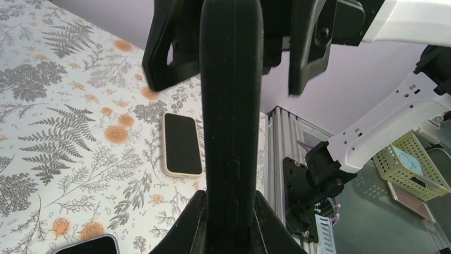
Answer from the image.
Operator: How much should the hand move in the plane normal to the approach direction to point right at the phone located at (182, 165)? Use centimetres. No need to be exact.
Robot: 8 cm left and 22 cm down.
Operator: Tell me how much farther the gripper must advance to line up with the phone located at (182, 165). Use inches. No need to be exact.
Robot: 12 in.
